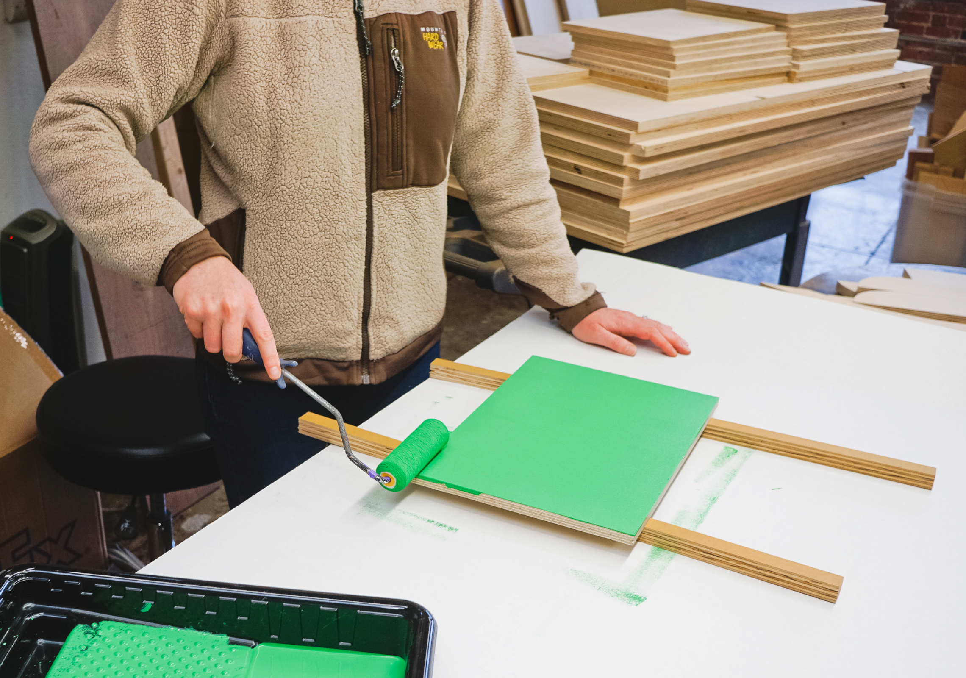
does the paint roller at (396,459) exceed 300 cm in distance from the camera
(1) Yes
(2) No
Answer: (2) No
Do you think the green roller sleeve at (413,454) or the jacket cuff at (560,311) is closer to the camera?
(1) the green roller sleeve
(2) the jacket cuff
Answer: (1) the green roller sleeve
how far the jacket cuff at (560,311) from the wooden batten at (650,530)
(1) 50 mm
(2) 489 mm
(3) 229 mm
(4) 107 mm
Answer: (2) 489 mm
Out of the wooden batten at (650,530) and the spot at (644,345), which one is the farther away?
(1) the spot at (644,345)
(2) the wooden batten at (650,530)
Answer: (1) the spot at (644,345)
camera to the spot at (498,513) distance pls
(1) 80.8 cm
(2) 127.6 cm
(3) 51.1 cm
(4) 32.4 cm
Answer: (2) 127.6 cm
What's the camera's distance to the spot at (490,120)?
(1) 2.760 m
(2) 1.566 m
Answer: (2) 1.566 m
